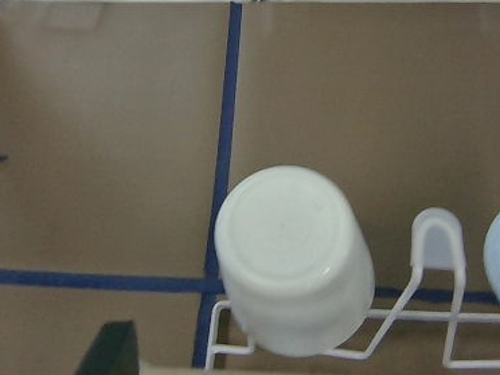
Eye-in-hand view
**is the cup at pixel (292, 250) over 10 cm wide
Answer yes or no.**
No

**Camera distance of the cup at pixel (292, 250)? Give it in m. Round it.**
About 0.25 m

